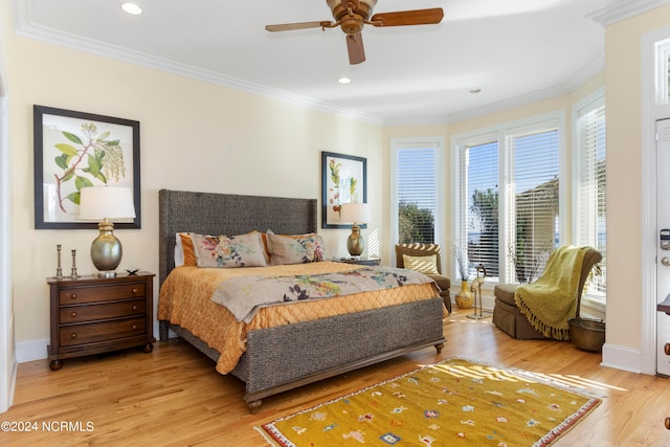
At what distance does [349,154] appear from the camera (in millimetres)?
5676

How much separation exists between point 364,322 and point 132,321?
207 cm

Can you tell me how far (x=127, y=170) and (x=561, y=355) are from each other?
14.6 feet

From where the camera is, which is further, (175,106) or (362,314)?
(175,106)

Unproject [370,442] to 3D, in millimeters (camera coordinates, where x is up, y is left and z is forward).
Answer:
(-1156, -185, 2035)

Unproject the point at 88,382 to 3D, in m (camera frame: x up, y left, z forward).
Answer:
(-1.17, 1.81, 2.84)

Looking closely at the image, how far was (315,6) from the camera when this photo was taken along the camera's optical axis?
300cm

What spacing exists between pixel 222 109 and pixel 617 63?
150 inches

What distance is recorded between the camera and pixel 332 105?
17.7 feet

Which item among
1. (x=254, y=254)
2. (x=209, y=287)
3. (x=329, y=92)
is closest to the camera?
(x=209, y=287)

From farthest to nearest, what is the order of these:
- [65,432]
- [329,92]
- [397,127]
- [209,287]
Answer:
[397,127]
[329,92]
[209,287]
[65,432]

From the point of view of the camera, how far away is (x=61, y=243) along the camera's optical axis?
3.43 m

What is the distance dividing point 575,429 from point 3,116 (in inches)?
157

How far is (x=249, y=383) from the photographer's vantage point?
7.75ft

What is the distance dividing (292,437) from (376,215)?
4.25 meters

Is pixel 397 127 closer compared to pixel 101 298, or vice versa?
pixel 101 298

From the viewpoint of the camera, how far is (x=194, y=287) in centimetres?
317

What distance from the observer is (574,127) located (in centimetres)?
456

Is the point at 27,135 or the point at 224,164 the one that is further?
the point at 224,164

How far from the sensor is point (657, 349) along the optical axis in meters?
2.94

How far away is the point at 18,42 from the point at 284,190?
2.87 meters

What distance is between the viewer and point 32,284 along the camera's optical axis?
10.9ft

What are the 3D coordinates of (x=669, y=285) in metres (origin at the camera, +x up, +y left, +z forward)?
(-0.46, -2.51, 2.89)
